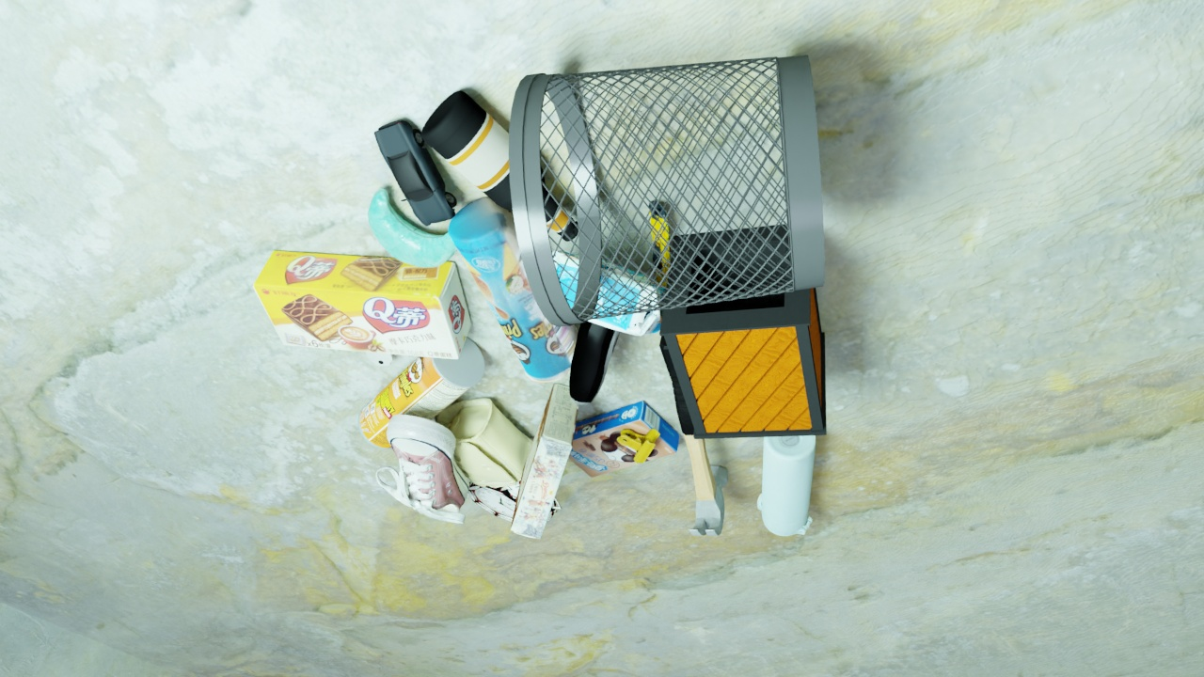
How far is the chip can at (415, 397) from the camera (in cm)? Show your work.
Edge pixels: (363, 435), (478, 347)
Physical span across the view ≈ 19.1 cm
Span in pixels = √((478 − 363)² + (435 − 347)²) = 145 px
Focal length ≈ 860 px
Depth = focal length × physical span / span in pixels = 860 × 19.1 / 145 = 113.3 cm
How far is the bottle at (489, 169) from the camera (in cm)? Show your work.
Edge pixels: (437, 109), (576, 237)
Physical span across the view ≈ 18.5 cm
Span in pixels = √((576 − 437)² + (237 − 109)²) = 189 px
Depth = focal length × physical span / span in pixels = 860 × 18.5 / 189 = 84.2 cm
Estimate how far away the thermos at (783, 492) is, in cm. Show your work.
Edge pixels: (789, 435), (781, 536)
Physical span across the view ≈ 13.6 cm
Span in pixels = √((789 − 781)² + (536 − 435)²) = 101 px
Depth = focal length × physical span / span in pixels = 860 × 13.6 / 101 = 115.8 cm
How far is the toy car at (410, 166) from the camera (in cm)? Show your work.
Edge pixels: (389, 122), (442, 221)
Physical span across the view ≈ 11.3 cm
Span in pixels = √((442 − 389)² + (221 − 122)²) = 112 px
Depth = focal length × physical span / span in pixels = 860 × 11.3 / 112 = 86.8 cm
